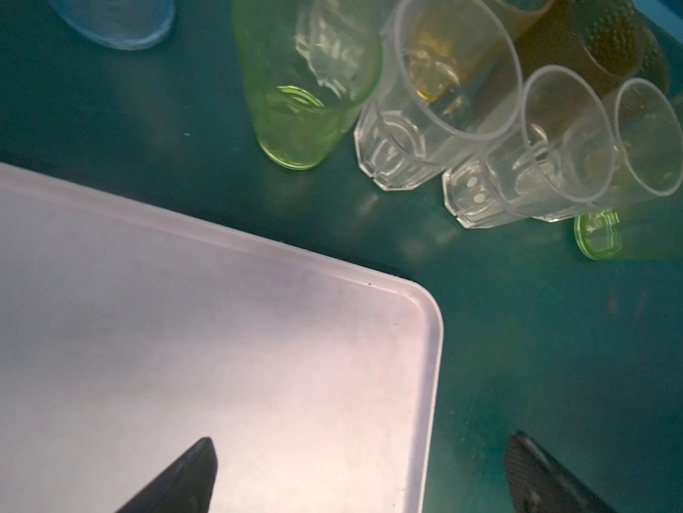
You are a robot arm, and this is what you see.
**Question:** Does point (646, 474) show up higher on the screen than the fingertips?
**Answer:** No.

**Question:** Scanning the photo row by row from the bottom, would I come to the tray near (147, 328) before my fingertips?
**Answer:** No.

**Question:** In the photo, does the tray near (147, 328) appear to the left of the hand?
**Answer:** Yes

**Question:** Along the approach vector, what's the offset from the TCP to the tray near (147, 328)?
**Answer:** That'd be 3.0 in.

